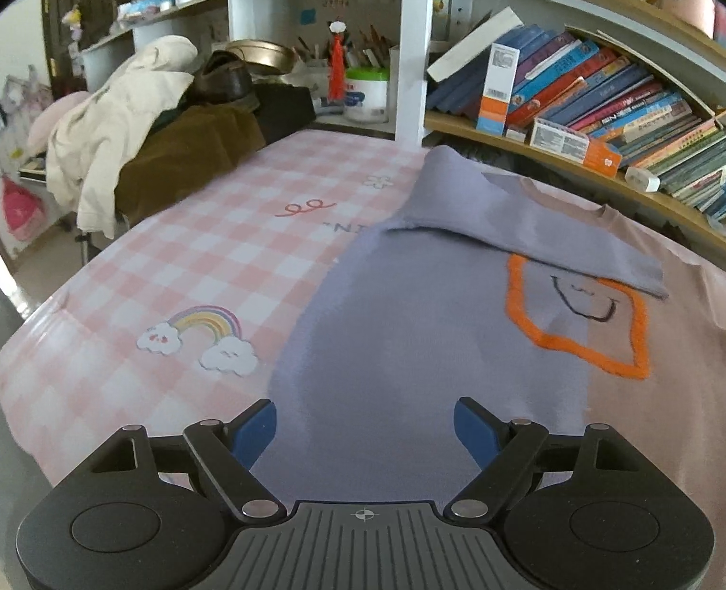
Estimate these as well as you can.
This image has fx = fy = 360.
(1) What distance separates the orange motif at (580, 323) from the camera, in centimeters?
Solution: I'd say 23.9 centimeters.
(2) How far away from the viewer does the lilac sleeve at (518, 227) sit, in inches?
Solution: It's roughly 13.0 inches from the lens.
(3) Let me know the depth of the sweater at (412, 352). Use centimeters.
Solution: Around 21.7 centimeters.
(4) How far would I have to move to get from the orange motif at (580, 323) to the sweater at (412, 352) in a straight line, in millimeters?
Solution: About 140 millimeters apart.
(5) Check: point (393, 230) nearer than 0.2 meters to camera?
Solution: nope
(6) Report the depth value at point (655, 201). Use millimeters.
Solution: Looks like 392 millimeters.
